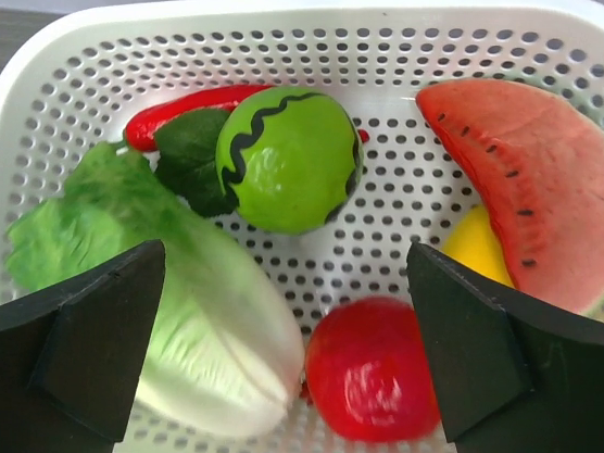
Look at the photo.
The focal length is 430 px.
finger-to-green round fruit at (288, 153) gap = 7.4 centimetres
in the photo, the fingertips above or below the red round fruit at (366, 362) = Above
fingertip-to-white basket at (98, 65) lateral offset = Left: 11.9 centimetres
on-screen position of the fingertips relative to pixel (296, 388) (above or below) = Above
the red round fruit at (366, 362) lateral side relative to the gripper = Right
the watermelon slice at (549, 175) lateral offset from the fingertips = Right: 12.7 centimetres
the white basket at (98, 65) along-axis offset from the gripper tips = 15.2 centimetres
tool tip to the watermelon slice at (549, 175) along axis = 5.9 centimetres
